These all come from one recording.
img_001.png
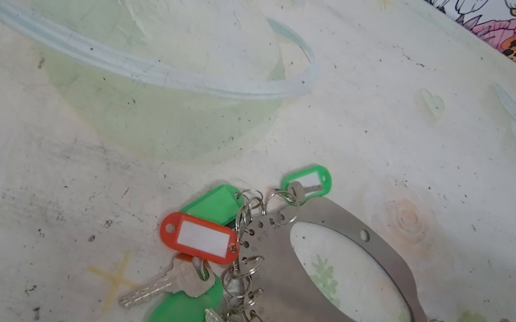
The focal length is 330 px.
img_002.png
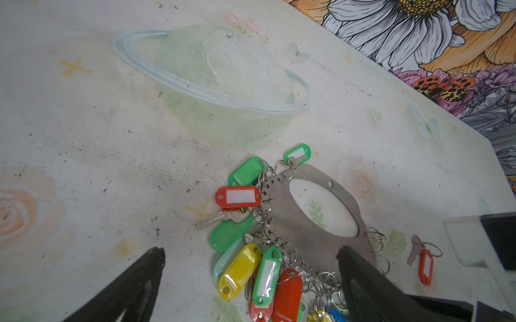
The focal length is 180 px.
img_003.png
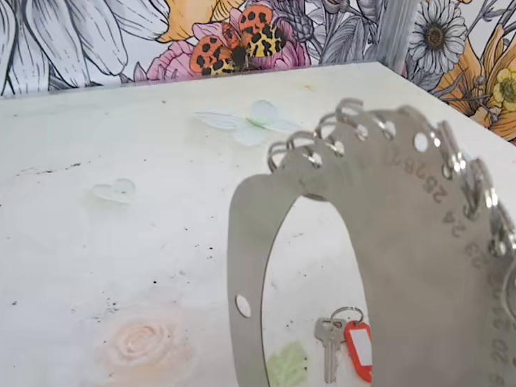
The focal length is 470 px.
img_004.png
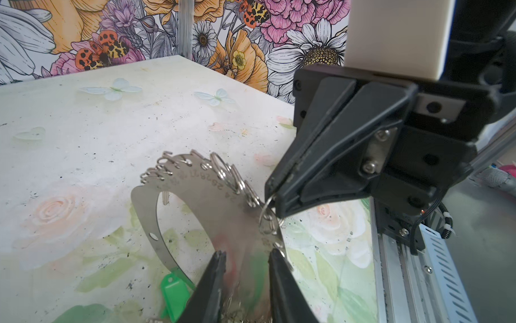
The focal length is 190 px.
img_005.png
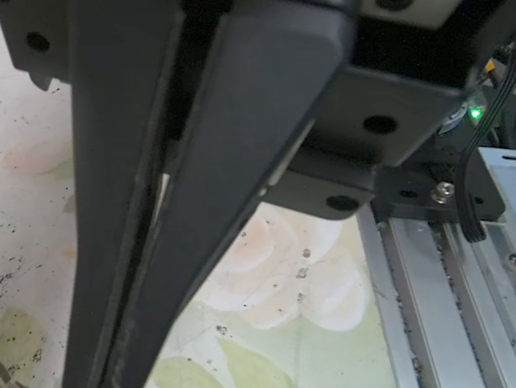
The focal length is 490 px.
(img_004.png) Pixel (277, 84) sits 69.2 cm from the camera.
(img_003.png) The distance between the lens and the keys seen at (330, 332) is 33.6 cm.
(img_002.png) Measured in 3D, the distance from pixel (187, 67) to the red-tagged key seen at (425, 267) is 42.5 cm.
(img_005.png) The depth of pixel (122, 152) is 8.2 cm.
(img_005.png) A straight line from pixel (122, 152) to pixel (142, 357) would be 3.3 cm long.
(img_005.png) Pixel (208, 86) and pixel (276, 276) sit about 22.1 cm from each other.
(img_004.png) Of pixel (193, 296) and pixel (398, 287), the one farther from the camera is pixel (398, 287).
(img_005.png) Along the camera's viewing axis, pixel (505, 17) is 10.7 cm out.
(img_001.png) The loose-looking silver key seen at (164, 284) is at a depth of 17.7 cm.
